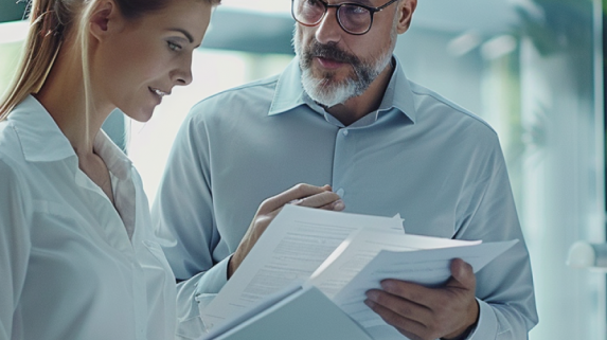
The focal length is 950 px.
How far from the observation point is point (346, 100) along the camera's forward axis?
1.83m

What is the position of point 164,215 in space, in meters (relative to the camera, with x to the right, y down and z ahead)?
(-0.26, 0.09, 1.82)

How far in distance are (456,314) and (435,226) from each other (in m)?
0.46

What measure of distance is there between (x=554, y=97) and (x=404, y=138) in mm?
2407

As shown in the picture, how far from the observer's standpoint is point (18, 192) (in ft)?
3.82

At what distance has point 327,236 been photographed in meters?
1.29

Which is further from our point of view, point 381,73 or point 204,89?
point 204,89

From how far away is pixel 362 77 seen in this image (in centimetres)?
180

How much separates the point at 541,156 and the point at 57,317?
317 cm

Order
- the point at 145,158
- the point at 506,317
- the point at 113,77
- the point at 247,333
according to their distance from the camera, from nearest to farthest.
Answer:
the point at 247,333
the point at 113,77
the point at 506,317
the point at 145,158

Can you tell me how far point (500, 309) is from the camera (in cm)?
174

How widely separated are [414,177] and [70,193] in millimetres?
767

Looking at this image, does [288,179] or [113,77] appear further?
[288,179]

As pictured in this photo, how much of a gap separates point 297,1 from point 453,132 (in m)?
0.40

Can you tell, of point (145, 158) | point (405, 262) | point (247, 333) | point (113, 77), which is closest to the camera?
point (247, 333)

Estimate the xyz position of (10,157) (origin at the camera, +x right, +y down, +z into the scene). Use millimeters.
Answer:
(-359, -16, 1184)

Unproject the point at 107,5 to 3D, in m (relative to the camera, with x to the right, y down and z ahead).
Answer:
(-0.27, -0.23, 1.34)

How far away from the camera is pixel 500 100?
4.05 metres

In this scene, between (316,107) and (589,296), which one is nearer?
(316,107)

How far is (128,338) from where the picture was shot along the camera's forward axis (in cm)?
127

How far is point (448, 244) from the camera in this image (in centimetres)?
115

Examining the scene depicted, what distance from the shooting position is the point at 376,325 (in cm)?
160

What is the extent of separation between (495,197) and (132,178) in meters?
0.73
